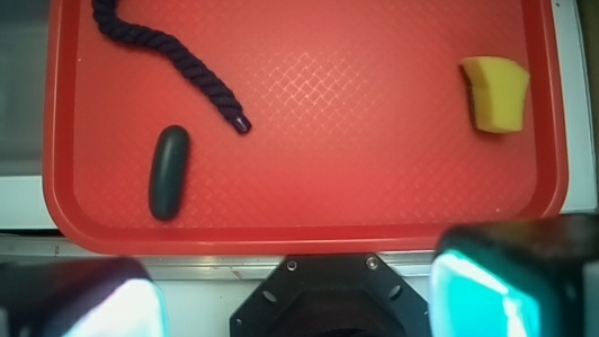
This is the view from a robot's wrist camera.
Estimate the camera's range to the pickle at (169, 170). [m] 0.295 meters.
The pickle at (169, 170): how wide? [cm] 2.6 centimeters.
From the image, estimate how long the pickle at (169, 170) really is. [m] 0.076 meters.
